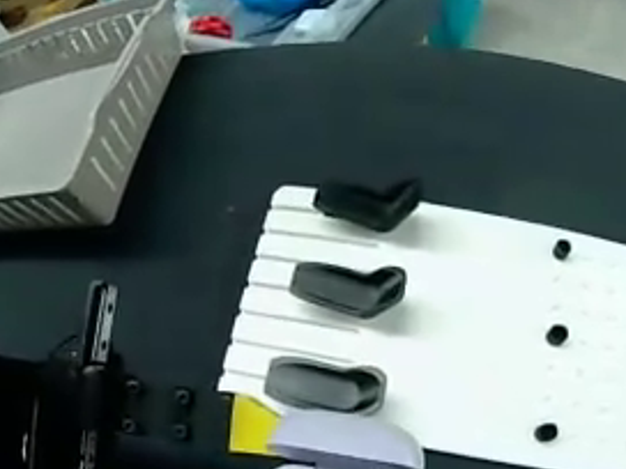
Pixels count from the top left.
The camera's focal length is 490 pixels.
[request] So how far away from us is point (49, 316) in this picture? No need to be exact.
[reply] Around 35 cm
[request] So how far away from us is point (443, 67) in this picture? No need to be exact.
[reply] Around 41 cm
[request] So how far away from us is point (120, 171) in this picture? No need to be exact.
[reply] Around 39 cm
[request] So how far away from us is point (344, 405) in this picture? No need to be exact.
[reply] Around 24 cm
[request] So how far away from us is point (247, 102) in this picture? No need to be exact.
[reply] Around 42 cm
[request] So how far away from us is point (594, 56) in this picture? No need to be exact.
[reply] Around 145 cm
